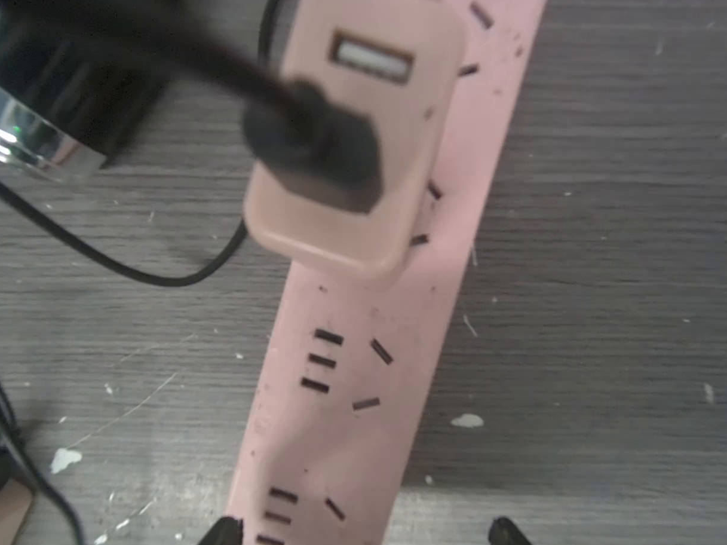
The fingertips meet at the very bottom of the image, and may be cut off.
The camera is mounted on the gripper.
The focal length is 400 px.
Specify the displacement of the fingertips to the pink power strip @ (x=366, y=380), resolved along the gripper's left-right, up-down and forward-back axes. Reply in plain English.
Move 0.4 cm left, 3.1 cm up and 1.5 cm forward.
